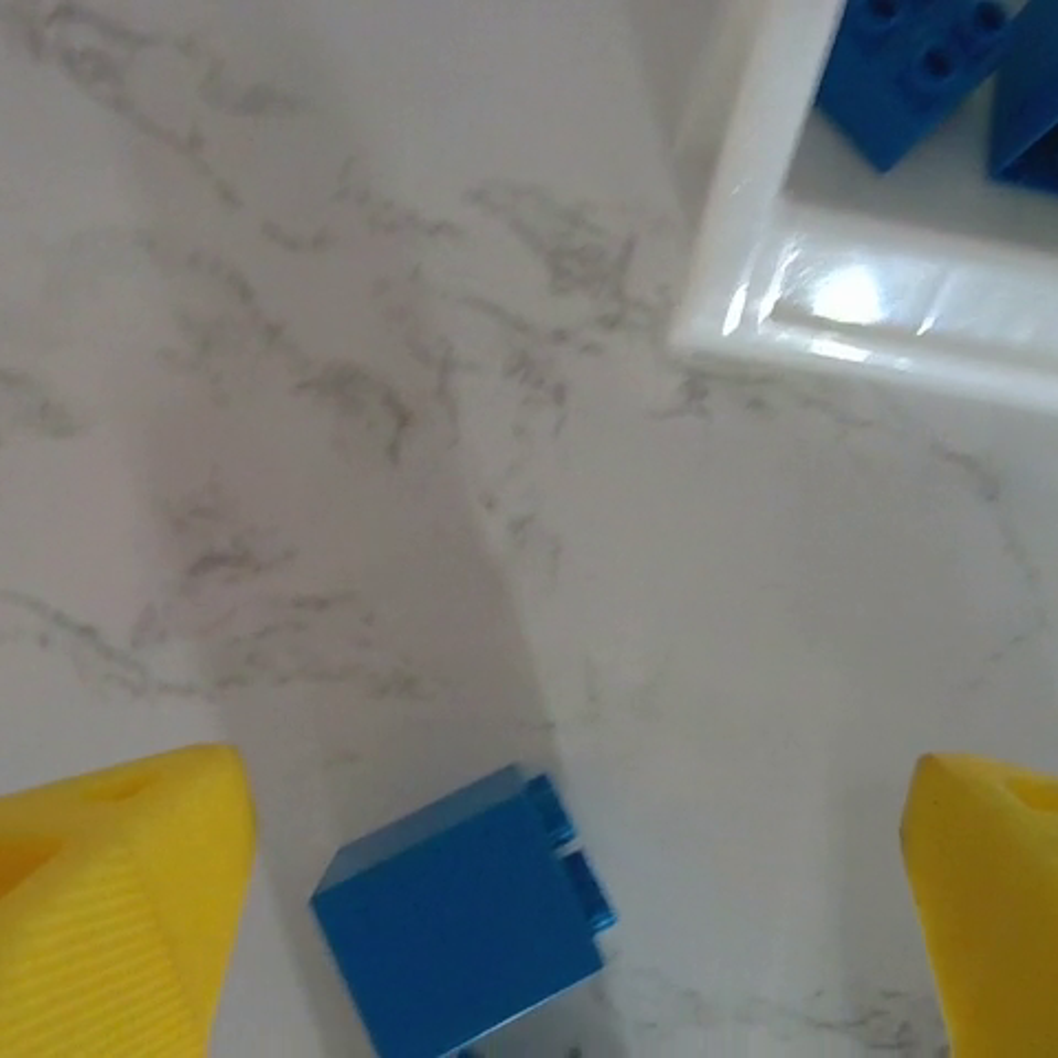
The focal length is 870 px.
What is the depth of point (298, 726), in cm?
16.8
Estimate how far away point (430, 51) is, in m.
0.19
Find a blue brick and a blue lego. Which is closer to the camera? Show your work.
Blue brick: at (909, 60), depth ≈ 17.5 cm
Blue lego: at (463, 913), depth ≈ 13.7 cm
Comparison: 13.7 < 17.5
Answer: blue lego
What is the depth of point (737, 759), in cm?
17.8
